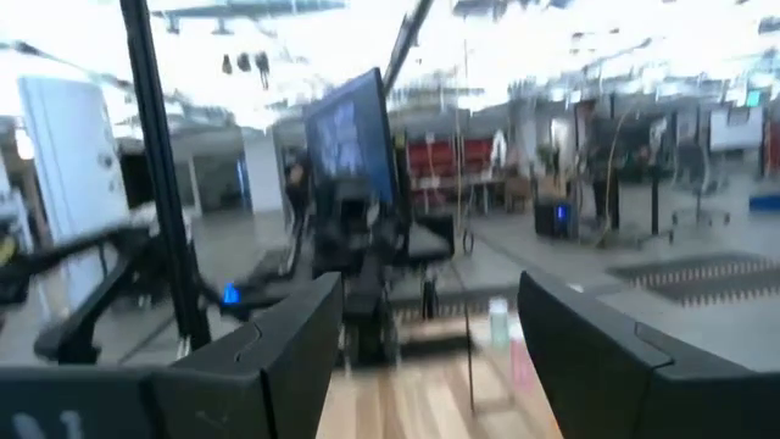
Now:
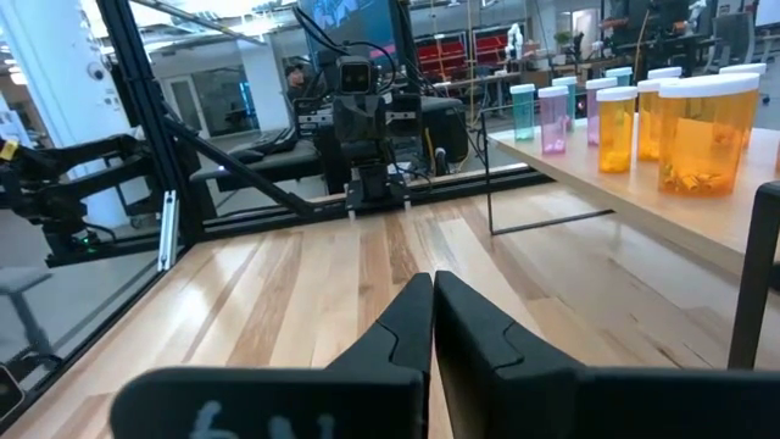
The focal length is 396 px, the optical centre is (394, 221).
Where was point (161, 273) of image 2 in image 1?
hidden
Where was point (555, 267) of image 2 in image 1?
out of view
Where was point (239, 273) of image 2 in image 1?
hidden
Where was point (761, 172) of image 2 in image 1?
hidden
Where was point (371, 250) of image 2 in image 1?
[366, 416]
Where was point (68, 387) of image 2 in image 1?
out of view
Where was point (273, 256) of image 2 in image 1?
hidden
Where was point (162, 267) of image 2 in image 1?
hidden
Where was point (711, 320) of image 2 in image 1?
out of view
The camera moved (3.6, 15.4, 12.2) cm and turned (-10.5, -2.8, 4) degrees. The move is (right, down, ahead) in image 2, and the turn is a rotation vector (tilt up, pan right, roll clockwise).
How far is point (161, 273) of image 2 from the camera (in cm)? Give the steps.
Same point in image 1: hidden, so can't triangulate
Depth ≈ 61.0 cm
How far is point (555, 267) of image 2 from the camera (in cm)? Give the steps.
Same point in image 1: out of view, so can't triangulate
Depth ≈ 44.1 cm
